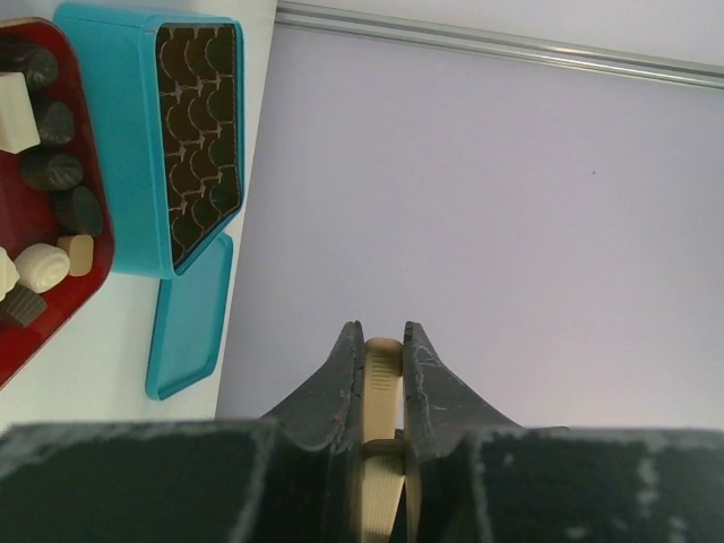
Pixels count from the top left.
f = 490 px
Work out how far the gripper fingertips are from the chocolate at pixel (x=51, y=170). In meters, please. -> roughly 0.239 meters
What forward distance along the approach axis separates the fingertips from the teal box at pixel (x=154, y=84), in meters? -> roughly 0.195 meters
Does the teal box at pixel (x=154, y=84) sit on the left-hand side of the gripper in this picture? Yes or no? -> yes
